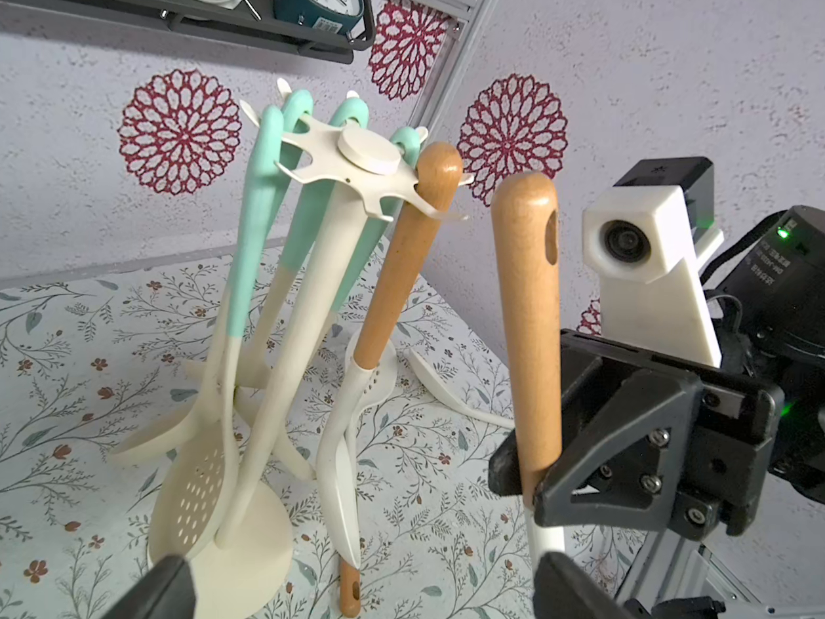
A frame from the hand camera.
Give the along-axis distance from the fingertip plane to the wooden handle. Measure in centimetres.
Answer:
6.6
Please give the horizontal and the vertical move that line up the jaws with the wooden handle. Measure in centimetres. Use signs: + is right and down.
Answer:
(4.9, -2.6)
